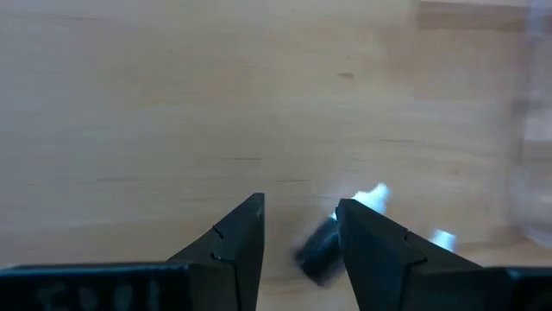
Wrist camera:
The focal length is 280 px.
Would you say the spot at pixel (343, 209) sits under 20cm away from the camera? Write 1 for yes and 0 for no.
Answer:
1
What is the Euclidean distance between the spot at pixel (207, 136) and the spot at pixel (343, 209)?
Answer:
5.9cm
How far does the spot at pixel (452, 98) sit from the spot at pixel (474, 93)?
Answer:
1.3cm
How much distance separates the camera from the spot at pixel (435, 118)?
Answer:
13.0cm
depth from camera for the spot at pixel (452, 98)
Answer:
13.0cm
